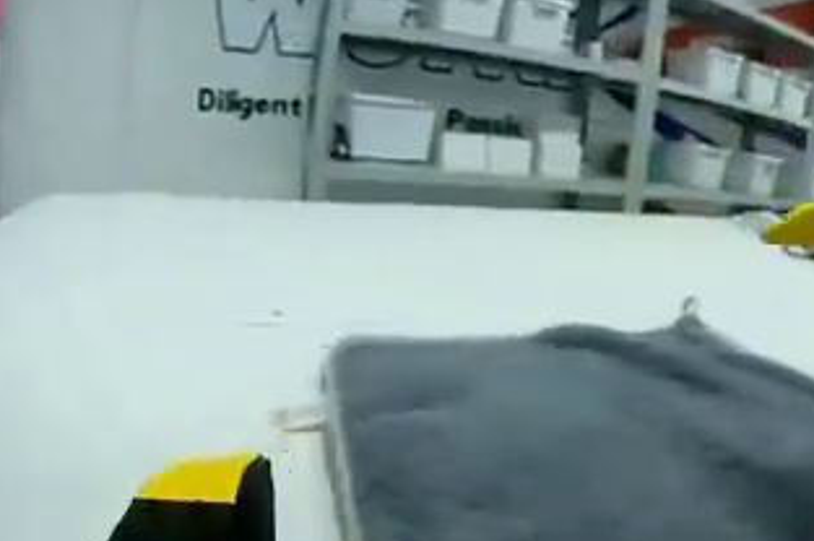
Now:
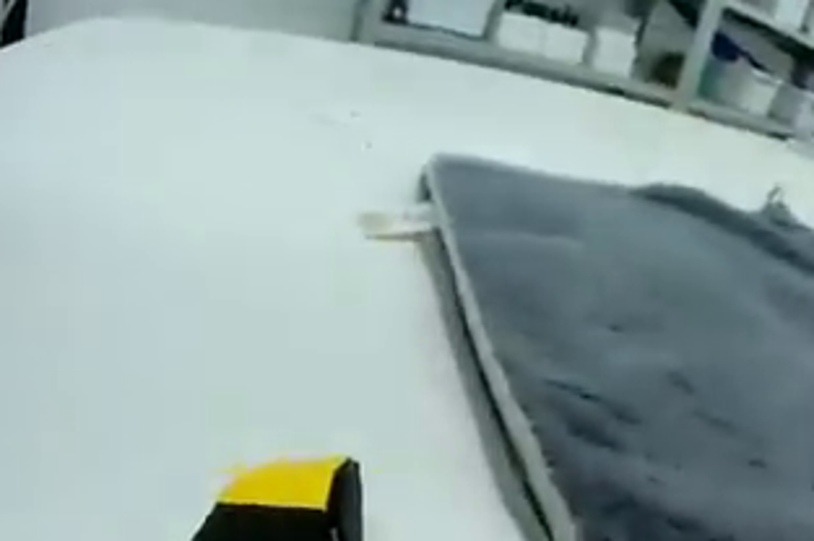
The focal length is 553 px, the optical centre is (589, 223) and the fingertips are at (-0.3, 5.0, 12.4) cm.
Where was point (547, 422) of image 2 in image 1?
out of view
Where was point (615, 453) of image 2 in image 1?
out of view
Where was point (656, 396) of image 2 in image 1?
out of view
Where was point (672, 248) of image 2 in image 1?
[554, 399]
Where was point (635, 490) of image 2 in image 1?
out of view
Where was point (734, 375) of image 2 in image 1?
[580, 536]
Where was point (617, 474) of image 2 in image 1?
out of view
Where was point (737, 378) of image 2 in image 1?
[582, 538]
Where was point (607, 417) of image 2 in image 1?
out of view
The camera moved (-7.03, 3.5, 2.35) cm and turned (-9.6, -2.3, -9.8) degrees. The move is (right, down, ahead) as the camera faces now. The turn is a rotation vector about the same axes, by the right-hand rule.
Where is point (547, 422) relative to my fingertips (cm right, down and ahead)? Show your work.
Match in image 1: out of view, so can't triangulate
Estimated depth ≈ 15.9 cm
Right of the camera ≈ -1.3 cm
Down from the camera ≈ 6.0 cm
From the fingertips = (right, down, depth) - fingertips = (-1.3, 6.0, 15.9) - (-0.3, 5.0, 12.4) = (-1.0, 1.0, 3.5) cm
Would closing now pinch that exact spot? no
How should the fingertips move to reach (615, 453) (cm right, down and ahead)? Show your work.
Match in image 1: out of view, so can't triangulate
Estimated depth ≈ 15.2 cm
Right of the camera ≈ 0.7 cm
Down from the camera ≈ 6.8 cm
From the fingertips = (right, down, depth) - fingertips = (0.7, 6.8, 15.2) - (-0.3, 5.0, 12.4) = (1.0, 1.8, 2.8) cm
Would closing now pinch that exact spot? no
